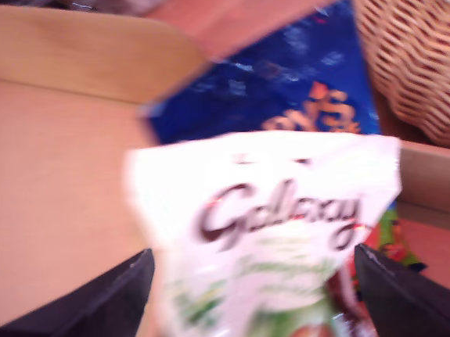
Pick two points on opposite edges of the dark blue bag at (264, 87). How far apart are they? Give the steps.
Real size ~ 9.3 cm
Edges: (149, 115), (365, 64)
Size in pixels = sqrt((365 - 149)**2 + (115 - 64)**2) = 222 px
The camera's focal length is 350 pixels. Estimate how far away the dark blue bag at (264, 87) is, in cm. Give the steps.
Depth = focal length * real size / size in pixels = 350 * 9.3 / 222 = 14.7 cm
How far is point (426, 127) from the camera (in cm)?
21.6
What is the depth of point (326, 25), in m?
0.141
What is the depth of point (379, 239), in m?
0.164
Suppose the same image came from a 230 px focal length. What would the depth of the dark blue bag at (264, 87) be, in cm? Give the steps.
Depth = focal length * real size / size in pixels = 230 * 9.3 / 222 = 9.6 cm
